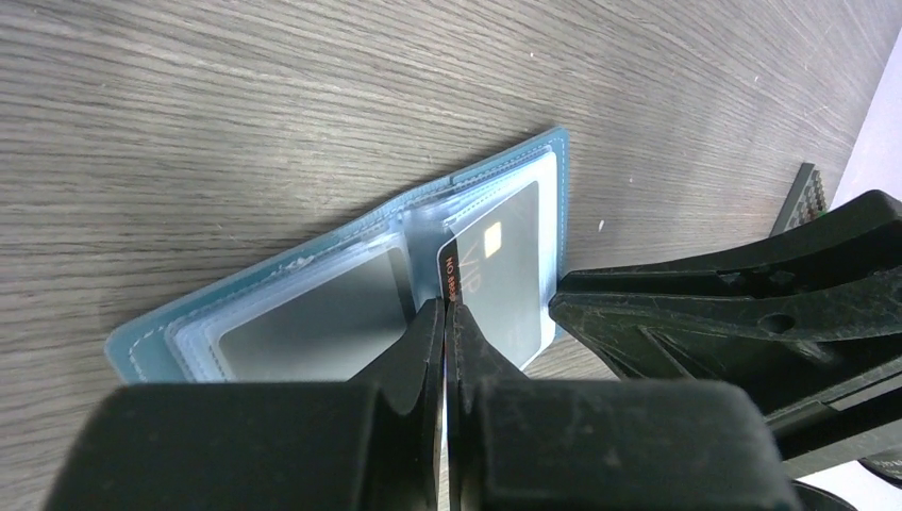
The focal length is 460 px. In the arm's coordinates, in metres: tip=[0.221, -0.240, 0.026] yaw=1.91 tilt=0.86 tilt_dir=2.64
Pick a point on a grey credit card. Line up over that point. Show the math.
Grey credit card: at (489, 256)
Spot straight below the gripper: (412, 298)
Error right in the picture ≈ 0.022 m
Error up in the picture ≈ 0.014 m
Picture right, in the arm's axes = (cos(yaw), sin(yaw)) = (cos(1.91), sin(1.91)) = (-0.333, 0.943)
Picture up, in the arm's axes = (-sin(yaw), cos(yaw)) = (-0.943, -0.333)
Move = error right · picture right + error up · picture up = 0.022 · (-0.333, 0.943) + 0.014 · (-0.943, -0.333) = (-0.021, 0.016) m
Goal = tip + move = (0.221, -0.240) + (-0.021, 0.016) = (0.200, -0.224) m
Distance to move = √((-0.021)² + 0.016²) = 0.026 m
Already lined up (within 0.02 m)? 0.026 ≥ 0.02, so no
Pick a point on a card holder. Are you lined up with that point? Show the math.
Card holder: at (296, 319)
Spot straight below the gripper: (412, 298)
Error right in the picture ≈ -0.044 m
Error up in the picture ≈ 0.010 m, ignoring height (the point only appears below the landing spot because of the viewpoint)
Picture right, in the arm's axes = (cos(yaw), sin(yaw)) = (cos(1.91), sin(1.91)) = (-0.333, 0.943)
Picture up, in the arm's axes = (-sin(yaw), cos(yaw)) = (-0.943, -0.333)
Move = error right · picture right + error up · picture up = -0.044 · (-0.333, 0.943) + 0.010 · (-0.943, -0.333) = (0.005, -0.045) m
Goal = tip + move = (0.221, -0.240) + (0.005, -0.045) = (0.226, -0.285) m
Distance to move = √(0.005² + (-0.045)²) = 0.045 m
Lined up (within 0.02 m)? 0.045 ≥ 0.02, so no
